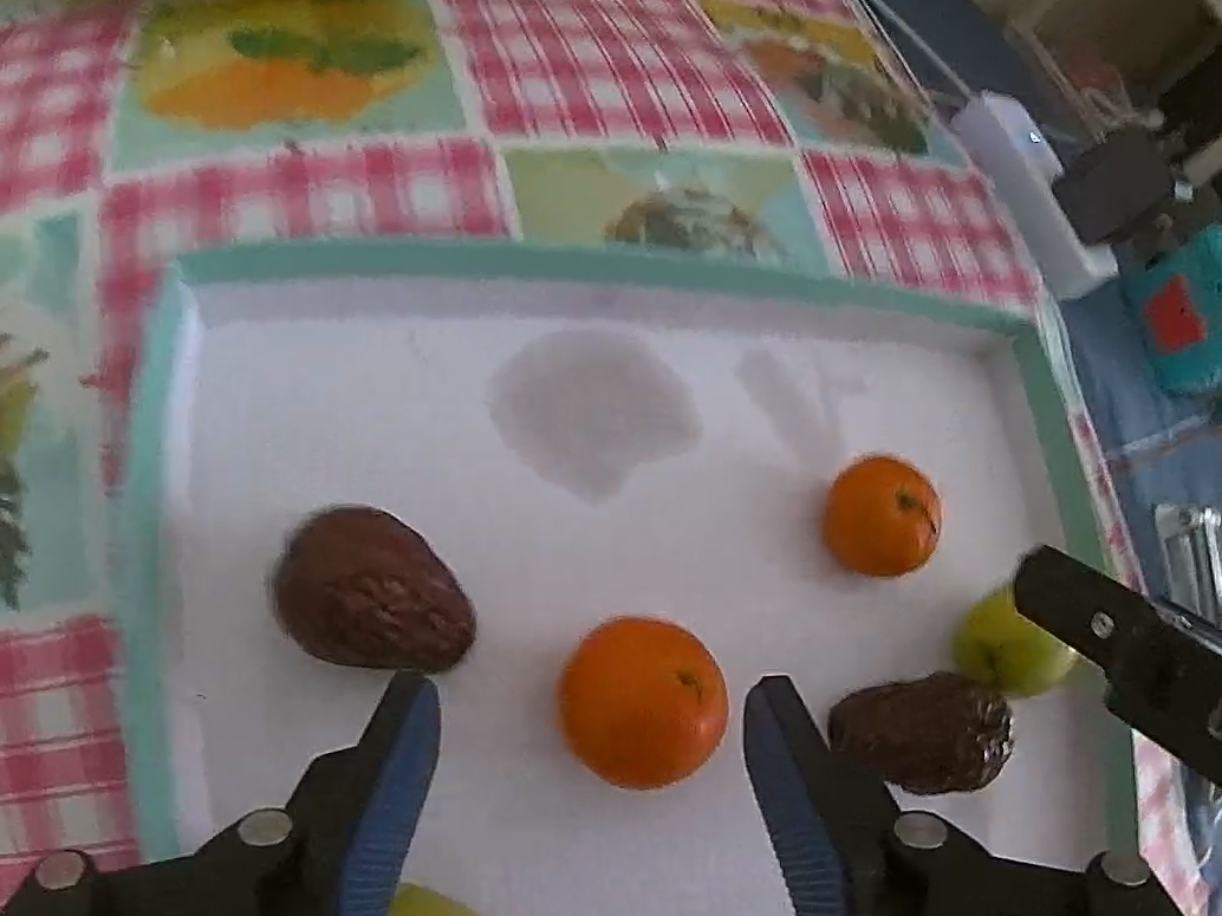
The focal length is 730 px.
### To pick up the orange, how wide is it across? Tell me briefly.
Probably around 3.8 cm.

